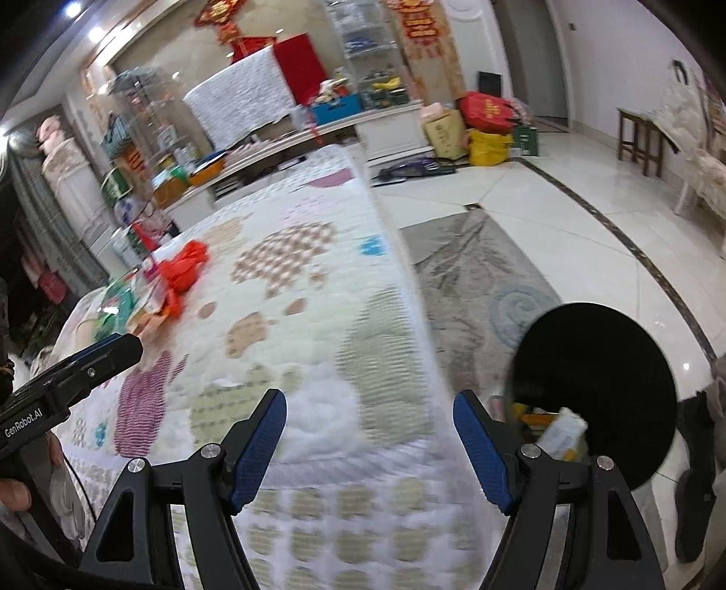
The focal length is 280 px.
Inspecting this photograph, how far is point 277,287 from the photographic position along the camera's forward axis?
257 millimetres

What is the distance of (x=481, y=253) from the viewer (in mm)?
945

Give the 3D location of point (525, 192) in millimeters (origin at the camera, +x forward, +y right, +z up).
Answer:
(1167, 832, 678)

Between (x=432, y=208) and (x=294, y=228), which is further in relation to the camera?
(x=432, y=208)

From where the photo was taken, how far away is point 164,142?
1.435 m

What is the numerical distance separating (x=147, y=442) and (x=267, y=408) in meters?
0.185

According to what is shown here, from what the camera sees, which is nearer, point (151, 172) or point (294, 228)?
point (294, 228)

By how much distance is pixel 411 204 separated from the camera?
4.339 feet

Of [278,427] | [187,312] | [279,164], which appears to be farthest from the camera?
[279,164]

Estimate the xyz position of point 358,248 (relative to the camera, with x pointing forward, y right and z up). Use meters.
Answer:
(0.259, -0.006, 0.071)

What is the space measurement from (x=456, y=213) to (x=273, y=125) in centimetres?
143.0

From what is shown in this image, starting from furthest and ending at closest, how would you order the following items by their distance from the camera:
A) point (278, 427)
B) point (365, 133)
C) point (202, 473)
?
point (365, 133)
point (278, 427)
point (202, 473)

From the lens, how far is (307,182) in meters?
0.461

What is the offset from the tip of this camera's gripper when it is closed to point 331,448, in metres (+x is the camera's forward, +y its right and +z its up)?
(0.010, -0.019, -0.031)

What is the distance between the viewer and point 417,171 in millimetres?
1506

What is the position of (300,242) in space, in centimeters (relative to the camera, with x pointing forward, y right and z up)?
(29.5, -7.1, 8.9)

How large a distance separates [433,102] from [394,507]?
2.221 meters

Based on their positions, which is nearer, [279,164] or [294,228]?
[294,228]

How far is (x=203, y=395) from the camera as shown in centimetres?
19.1

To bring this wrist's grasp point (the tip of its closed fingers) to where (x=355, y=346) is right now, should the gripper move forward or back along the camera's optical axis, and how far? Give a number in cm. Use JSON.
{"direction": "forward", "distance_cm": 5.2}

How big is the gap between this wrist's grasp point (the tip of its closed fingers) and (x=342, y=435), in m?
0.031

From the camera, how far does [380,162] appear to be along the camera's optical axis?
156.9 centimetres

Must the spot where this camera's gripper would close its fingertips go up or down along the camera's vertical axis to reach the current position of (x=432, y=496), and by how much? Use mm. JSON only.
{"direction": "down", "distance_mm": 44}

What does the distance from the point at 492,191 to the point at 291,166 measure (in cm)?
123.2

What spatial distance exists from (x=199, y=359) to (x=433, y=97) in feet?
7.073

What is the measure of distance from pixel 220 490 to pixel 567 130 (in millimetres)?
3572

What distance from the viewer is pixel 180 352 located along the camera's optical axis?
24.0cm
